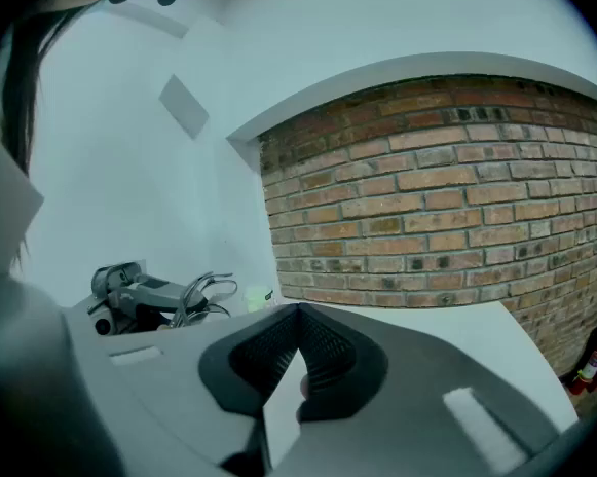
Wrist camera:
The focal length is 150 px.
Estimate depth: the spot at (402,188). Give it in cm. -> Maybe 37.6 cm.
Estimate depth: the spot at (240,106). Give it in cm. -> Maybe 40.1 cm.
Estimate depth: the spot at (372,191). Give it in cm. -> Maybe 41.8 cm.
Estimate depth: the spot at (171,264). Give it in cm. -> Maybe 41.2 cm.
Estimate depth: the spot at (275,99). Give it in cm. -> Maybe 34.7 cm.
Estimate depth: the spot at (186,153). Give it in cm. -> Maybe 44.6 cm.
